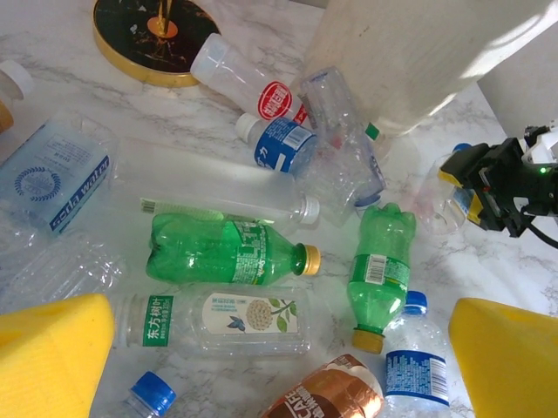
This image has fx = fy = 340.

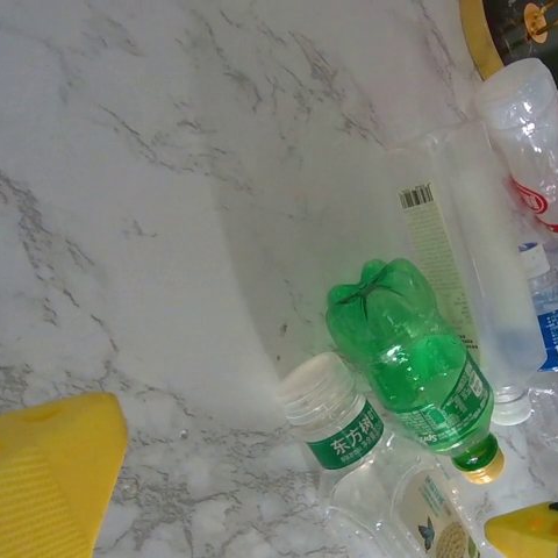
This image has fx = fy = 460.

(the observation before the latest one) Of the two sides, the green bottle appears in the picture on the right.
